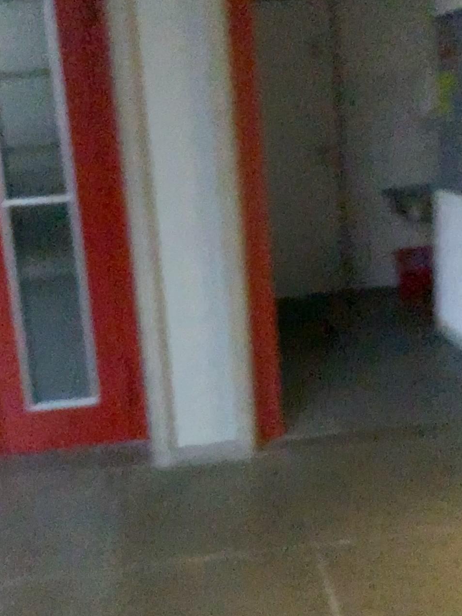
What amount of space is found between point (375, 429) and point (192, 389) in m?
0.81

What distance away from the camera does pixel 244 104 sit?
296 cm

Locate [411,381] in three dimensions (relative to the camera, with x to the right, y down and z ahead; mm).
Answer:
(877, 358, 3837)

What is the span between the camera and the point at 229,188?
3.00 m

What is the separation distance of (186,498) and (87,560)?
0.47 metres

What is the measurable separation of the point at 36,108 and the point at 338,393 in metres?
1.89

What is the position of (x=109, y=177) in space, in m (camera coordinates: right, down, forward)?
(-0.49, -0.52, 3.12)

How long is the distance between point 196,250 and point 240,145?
0.44 meters

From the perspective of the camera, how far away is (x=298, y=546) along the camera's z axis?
257cm

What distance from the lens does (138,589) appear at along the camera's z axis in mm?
2410

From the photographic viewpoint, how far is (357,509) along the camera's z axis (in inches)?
108

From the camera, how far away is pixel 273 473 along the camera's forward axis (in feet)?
10.0

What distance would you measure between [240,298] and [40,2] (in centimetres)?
137

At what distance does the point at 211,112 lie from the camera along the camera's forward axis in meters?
2.90

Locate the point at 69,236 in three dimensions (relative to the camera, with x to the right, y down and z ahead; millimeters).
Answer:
(-660, -293, 3206)

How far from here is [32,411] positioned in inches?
133

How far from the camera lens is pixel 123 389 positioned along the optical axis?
337 cm

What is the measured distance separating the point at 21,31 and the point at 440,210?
2.46 meters
